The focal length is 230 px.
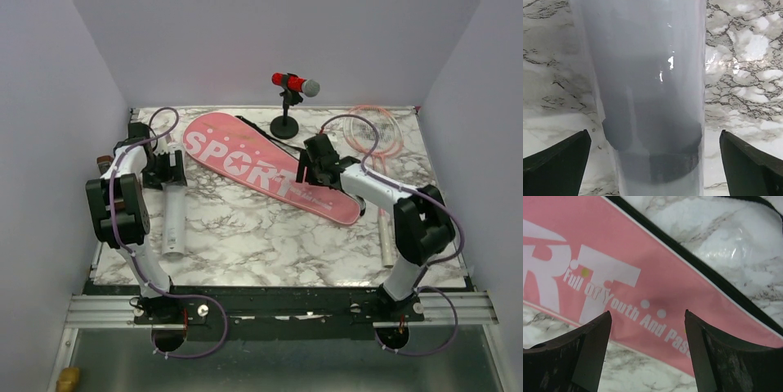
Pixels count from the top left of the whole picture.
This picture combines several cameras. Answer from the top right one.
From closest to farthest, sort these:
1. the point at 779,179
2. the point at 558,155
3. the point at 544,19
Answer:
the point at 779,179
the point at 558,155
the point at 544,19

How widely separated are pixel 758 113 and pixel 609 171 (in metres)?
0.14

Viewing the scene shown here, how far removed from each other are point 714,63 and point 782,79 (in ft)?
0.23

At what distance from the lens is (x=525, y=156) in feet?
0.59

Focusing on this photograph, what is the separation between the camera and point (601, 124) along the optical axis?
0.18 metres

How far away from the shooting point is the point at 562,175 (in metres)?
0.11

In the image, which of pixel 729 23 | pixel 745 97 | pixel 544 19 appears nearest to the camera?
pixel 544 19

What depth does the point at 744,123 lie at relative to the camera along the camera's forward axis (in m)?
0.21

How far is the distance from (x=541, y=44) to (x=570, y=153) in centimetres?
7.2

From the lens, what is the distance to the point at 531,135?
17.3 centimetres

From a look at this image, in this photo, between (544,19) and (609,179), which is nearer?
(544,19)

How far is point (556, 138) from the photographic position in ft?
0.58

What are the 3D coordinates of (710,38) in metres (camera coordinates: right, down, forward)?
(0.042, -0.043, 0.166)

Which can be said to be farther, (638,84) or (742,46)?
(742,46)

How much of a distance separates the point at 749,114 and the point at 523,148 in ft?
0.62

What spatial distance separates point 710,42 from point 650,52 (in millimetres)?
73

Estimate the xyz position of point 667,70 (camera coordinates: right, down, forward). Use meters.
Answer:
(0.007, -0.014, 0.115)

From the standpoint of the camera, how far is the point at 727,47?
6.75 inches

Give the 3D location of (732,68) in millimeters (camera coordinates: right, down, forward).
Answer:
(63, -23, 181)

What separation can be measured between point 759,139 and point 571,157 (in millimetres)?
181

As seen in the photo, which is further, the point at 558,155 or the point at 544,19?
the point at 544,19

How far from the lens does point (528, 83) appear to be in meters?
0.15

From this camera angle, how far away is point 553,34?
0.475 ft
